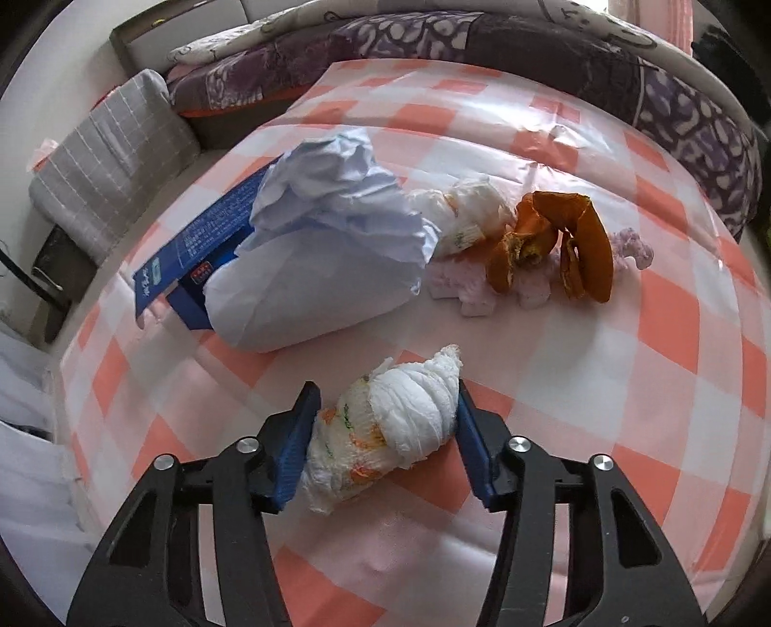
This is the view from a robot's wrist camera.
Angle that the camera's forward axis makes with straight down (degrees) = 29
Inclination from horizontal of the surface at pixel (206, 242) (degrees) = 2
